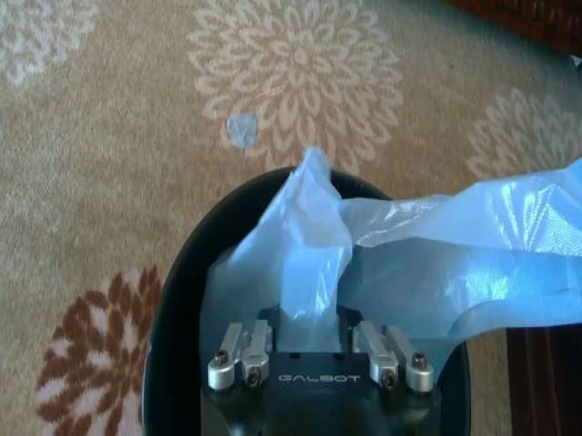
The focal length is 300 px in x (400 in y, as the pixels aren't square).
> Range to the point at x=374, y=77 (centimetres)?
62.4
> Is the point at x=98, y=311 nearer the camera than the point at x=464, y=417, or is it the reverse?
point at x=464, y=417
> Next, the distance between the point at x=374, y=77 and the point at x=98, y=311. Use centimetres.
58.8
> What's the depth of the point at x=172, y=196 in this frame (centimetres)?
47.9
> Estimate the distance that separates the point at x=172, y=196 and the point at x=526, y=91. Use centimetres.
80.1
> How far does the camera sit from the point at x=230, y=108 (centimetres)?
54.4
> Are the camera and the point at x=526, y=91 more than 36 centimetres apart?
yes
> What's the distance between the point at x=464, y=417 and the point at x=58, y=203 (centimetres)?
53.9
